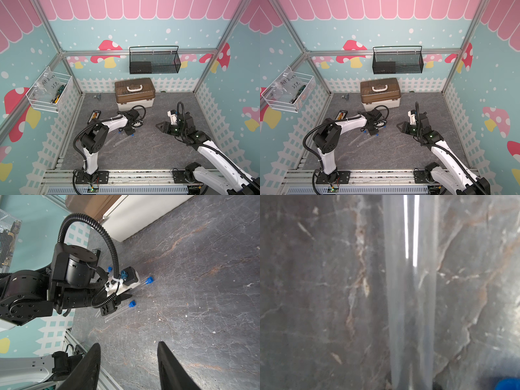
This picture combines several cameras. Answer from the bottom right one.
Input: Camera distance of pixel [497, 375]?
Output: 3.5 inches
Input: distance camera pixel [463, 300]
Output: 3.1 inches
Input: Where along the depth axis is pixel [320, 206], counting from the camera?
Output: 3.0 inches
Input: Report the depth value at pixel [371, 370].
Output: 3.9 inches
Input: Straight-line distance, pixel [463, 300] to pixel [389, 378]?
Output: 1.7 inches
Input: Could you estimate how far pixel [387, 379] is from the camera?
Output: 3.9 inches
